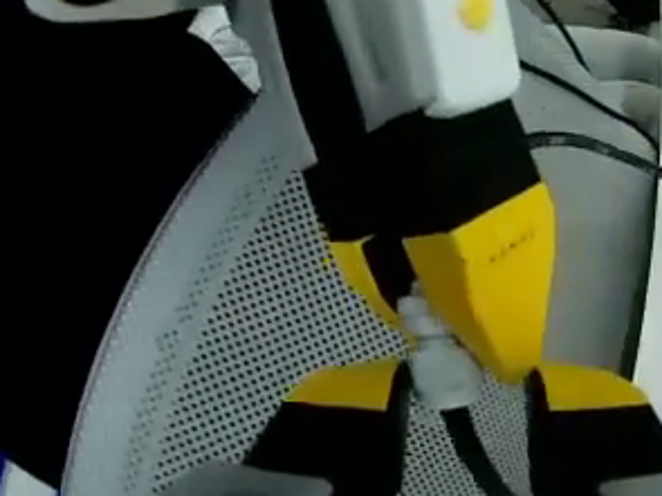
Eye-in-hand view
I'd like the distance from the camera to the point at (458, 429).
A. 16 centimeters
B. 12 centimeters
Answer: B
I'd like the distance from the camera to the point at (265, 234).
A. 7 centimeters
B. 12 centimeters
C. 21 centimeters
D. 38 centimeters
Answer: C
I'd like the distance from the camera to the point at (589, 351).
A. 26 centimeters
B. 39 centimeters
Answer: A
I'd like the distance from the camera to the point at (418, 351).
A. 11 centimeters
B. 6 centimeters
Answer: A
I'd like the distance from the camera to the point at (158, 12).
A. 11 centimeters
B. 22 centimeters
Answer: A
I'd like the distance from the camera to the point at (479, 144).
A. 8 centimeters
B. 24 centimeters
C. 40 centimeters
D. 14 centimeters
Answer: A
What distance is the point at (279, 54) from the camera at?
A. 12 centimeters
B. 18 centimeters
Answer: A
